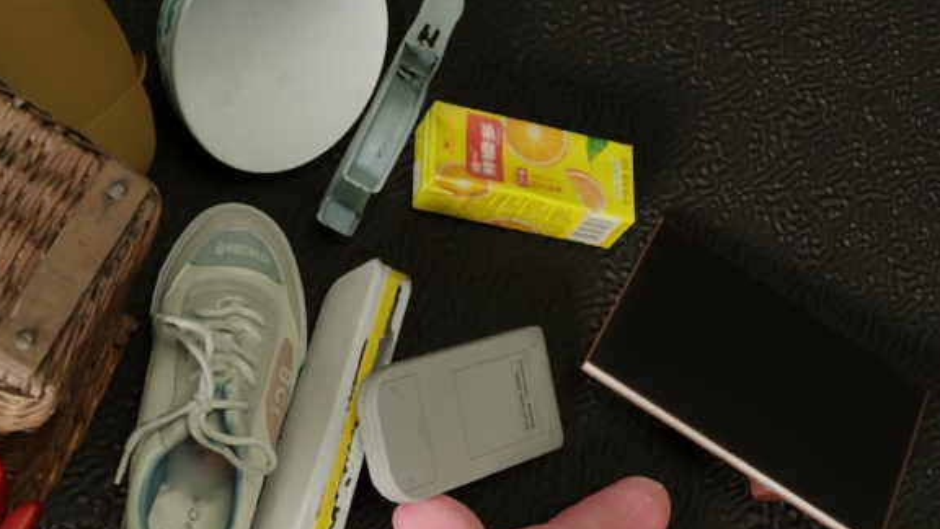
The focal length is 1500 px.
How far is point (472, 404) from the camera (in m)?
0.826
